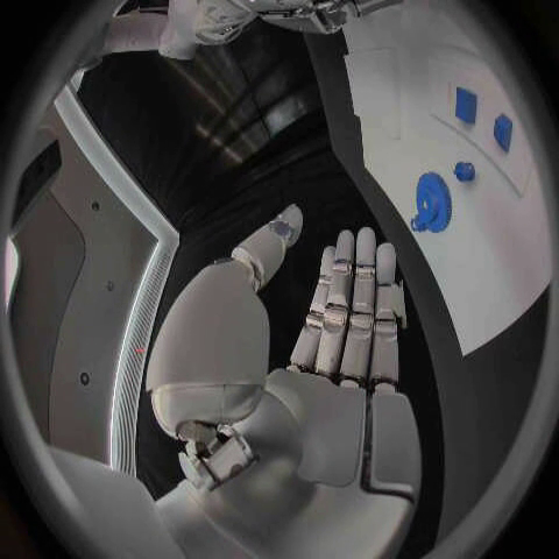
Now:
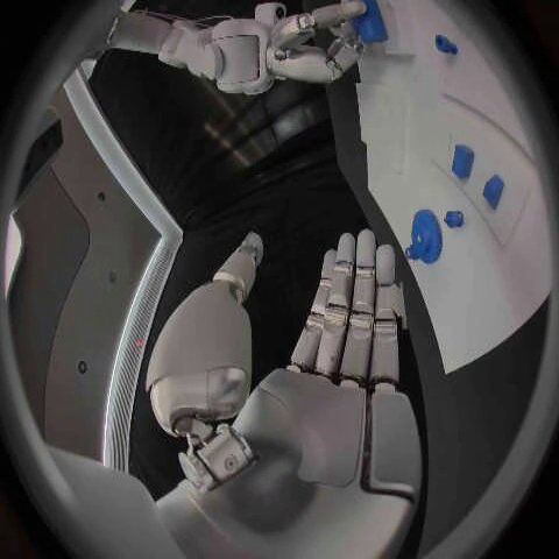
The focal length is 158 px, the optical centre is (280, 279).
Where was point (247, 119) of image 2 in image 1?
[237, 115]
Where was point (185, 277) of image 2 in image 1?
[183, 280]
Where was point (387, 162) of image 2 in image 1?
[382, 131]
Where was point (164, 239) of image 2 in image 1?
[161, 243]
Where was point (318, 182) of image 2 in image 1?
[313, 171]
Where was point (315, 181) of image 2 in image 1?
[309, 171]
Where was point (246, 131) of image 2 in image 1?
[237, 127]
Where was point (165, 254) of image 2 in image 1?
[163, 258]
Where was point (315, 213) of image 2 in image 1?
[311, 203]
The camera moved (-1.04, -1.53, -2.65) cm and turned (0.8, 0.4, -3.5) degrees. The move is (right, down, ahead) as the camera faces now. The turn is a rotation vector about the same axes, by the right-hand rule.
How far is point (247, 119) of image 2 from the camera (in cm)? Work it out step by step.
Same point in image 1: (237, 115)
Lens distortion: too large to triangulate
Depth ≈ 86.5 cm
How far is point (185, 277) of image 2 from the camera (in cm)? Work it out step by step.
Same point in image 1: (183, 280)
Lens distortion: too large to triangulate
Depth ≈ 119.9 cm
